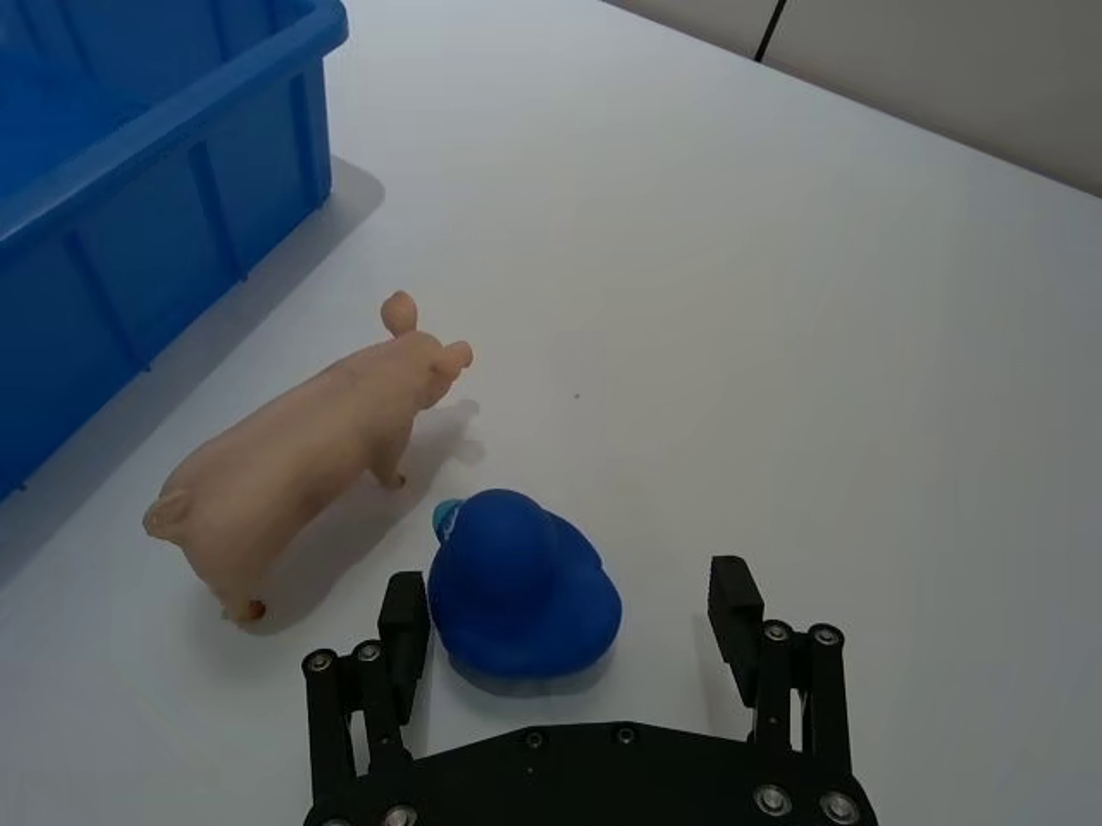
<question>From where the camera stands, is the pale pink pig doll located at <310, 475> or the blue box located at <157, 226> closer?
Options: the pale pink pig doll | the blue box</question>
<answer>the pale pink pig doll</answer>
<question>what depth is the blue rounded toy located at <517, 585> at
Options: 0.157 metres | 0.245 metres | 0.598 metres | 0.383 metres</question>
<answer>0.157 metres</answer>
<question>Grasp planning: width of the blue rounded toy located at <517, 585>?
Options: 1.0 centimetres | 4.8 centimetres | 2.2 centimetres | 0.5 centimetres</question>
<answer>4.8 centimetres</answer>
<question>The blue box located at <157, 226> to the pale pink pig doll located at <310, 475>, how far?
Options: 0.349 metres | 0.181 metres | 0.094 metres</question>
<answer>0.094 metres</answer>
